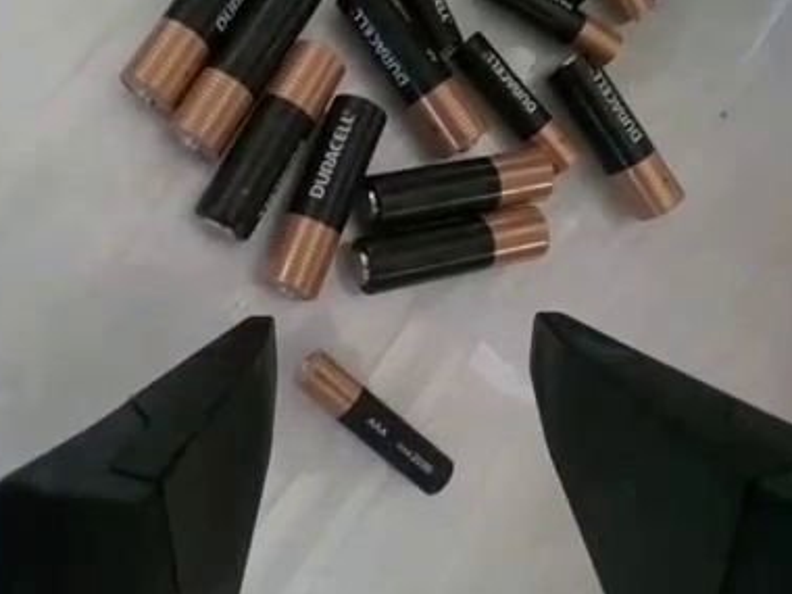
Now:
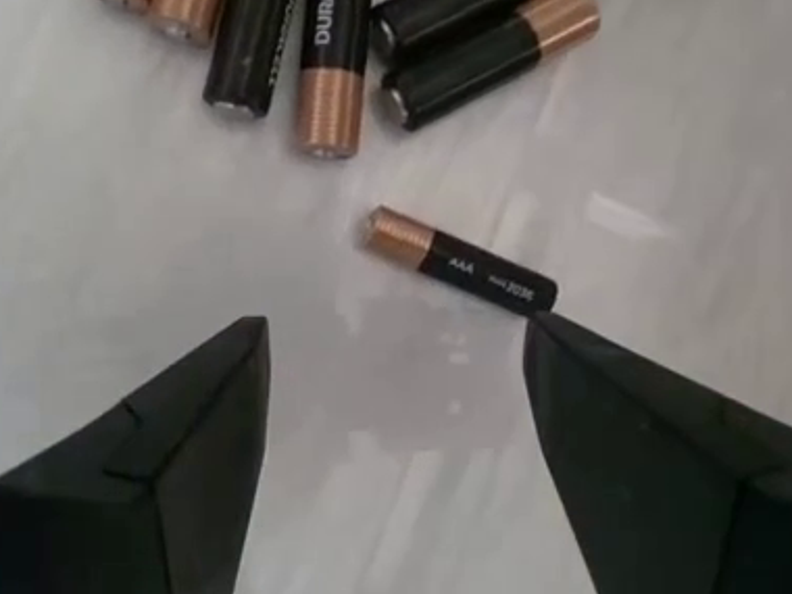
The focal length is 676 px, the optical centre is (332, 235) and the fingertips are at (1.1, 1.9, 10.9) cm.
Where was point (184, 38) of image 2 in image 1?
[194, 151]
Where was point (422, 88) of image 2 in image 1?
[387, 259]
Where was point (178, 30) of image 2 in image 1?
[191, 143]
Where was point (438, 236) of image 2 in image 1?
[364, 394]
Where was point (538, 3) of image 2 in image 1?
[503, 216]
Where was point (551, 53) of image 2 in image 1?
[502, 261]
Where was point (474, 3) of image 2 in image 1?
[451, 199]
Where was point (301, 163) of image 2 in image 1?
[262, 291]
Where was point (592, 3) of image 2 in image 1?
[546, 229]
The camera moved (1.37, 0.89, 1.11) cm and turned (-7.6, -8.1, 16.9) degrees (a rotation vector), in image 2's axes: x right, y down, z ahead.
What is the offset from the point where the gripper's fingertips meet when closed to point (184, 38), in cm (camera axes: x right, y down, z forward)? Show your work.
Same point in image 1: (194, 151)
Lens distortion: small
Without the rotation = (194, 151) rotated by (7.6, 8.1, -16.9) degrees = (257, 92)
Parallax in x = 257 - 184 = 73 px
Pixels from centre = 257 - 332 = -75 px
Depth = (focal length · move right - pixels from centre · move ahead) / parallax = (676 · 1.37 - (-75) · 1.11) / 73 = (926.12 - (-83.25)) / 73 = 1009.37 / 73 = 13.8 cm
Right of the camera = (x - centre x) · depth / focal length = (184 - 332) · 13.8 / 676 = -3.0 cm
Down from the camera = (y - centre y) · depth / focal length = (38 - 235) · 13.8 / 676 = -4.0 cm
From the fingertips = (right, down, depth) - fingertips = (-3.0, -4.0, 13.8) - (1.1, 1.9, 10.9) = (-4.1, -5.9, 2.9) cm
Is that point where the fingertips would close? no
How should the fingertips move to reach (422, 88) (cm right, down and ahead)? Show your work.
Same point in image 1: (387, 259)
Lens distortion: small
Without the rotation = (387, 259) rotated by (7.6, 8.1, -16.9) degrees = (476, 138)
Parallax in x = 476 - 422 = 54 px
Pixels from centre = 476 - 332 = 144 px
Depth = (focal length · move right - pixels from centre · move ahead) / parallax = (676 · 1.37 - 144 · 1.11) / 54 = (926.12 - 159.84) / 54 = 766.28 / 54 = 14.2 cm
Right of the camera = (x - centre x) · depth / focal length = (422 - 332) · 14.2 / 676 = 1.9 cm
Down from the camera = (y - centre y) · depth / focal length = (88 - 235) · 14.2 / 676 = -3.1 cm
From the fingertips = (right, down, depth) - fingertips = (1.9, -3.1, 14.2) - (1.1, 1.9, 10.9) = (0.8, -5.0, 3.3) cm
Is that point where the fingertips would close? no
